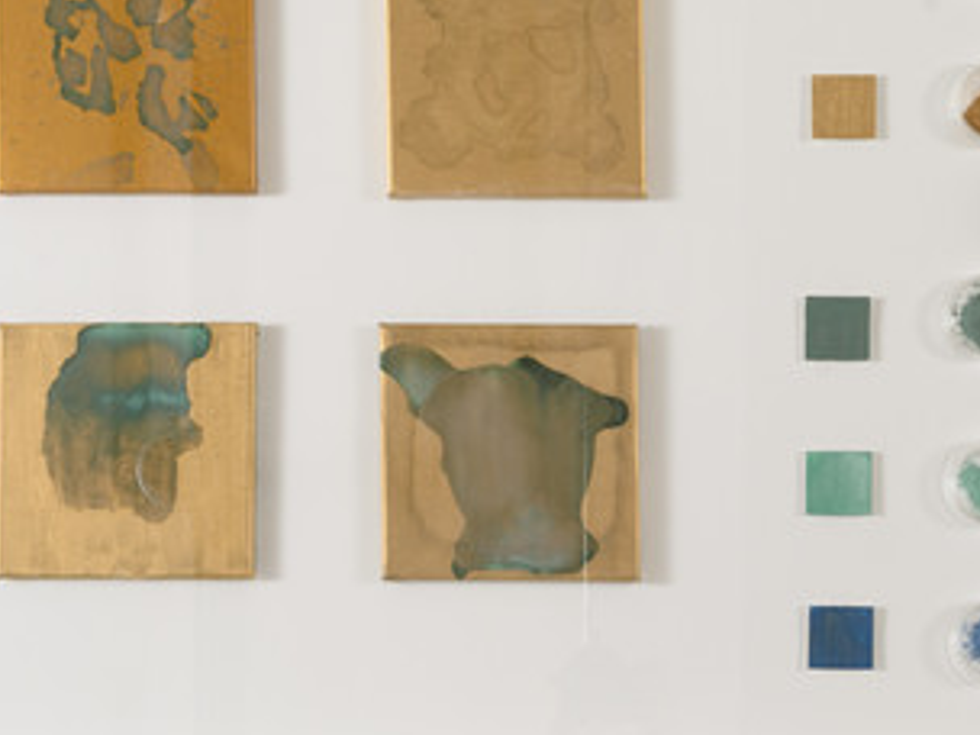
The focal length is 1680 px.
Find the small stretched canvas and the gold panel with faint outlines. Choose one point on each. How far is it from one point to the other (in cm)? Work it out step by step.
Small stretched canvas: pixel (507, 452), depth ≈ 130.8 cm
Gold panel with faint outlines: pixel (514, 69), depth ≈ 130.1 cm
Gap across the image ≈ 29.7 cm
Depth gap = 130.8 − 130.1 = 0.7 cm
Straight-line distance = √(gap across the image² + depth gap²) = √(29.7² + 0.7²) = 29.7 cm
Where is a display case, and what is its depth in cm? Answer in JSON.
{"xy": [697, 262], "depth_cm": 130.4}
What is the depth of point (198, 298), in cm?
130.5
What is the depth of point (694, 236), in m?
1.303
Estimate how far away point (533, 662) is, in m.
1.310
